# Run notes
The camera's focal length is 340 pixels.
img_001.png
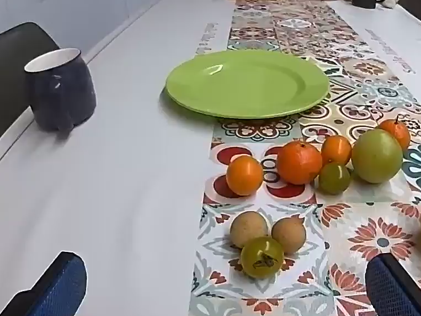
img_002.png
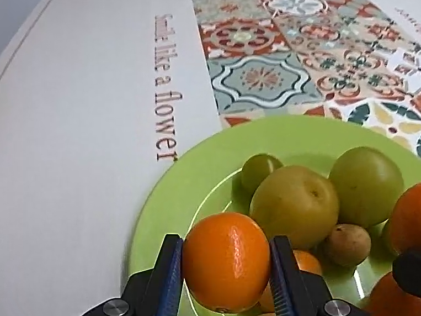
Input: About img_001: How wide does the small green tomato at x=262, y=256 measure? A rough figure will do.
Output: Around 0.03m, I'd say.
